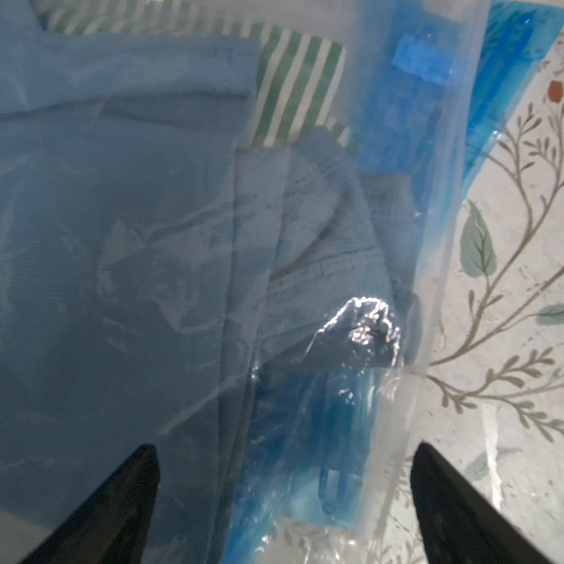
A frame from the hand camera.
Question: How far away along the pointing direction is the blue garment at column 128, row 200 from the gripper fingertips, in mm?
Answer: Around 61 mm forward.

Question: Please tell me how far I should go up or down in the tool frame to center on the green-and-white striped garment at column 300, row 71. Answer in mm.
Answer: It's 101 mm up in the gripper's frame.

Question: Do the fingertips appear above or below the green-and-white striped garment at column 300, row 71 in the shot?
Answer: In the shot, the fingertips are below the green-and-white striped garment at column 300, row 71.

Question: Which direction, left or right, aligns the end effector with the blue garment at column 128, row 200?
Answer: The blue garment at column 128, row 200? left.

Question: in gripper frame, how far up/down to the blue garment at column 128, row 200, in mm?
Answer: Move the gripper 59 mm up.

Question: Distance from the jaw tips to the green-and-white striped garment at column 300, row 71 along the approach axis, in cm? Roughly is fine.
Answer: I'd say 9 cm.

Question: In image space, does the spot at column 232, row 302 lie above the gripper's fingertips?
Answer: Yes.

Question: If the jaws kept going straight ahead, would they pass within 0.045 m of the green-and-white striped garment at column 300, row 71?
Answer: No.

